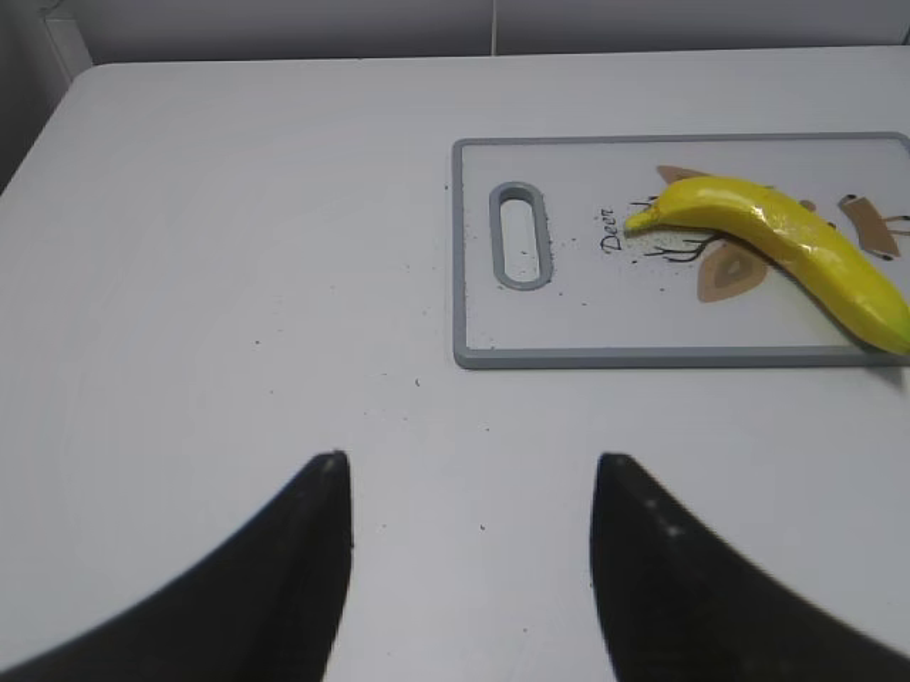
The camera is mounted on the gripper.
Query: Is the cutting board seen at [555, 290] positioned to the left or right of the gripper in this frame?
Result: right
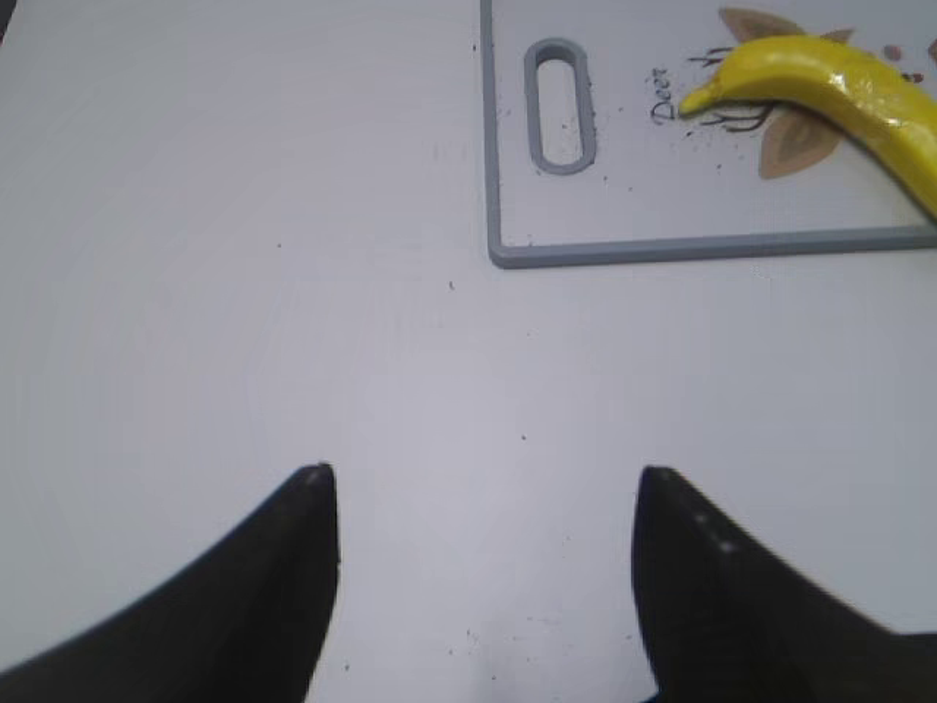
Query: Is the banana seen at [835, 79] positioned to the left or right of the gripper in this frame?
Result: right
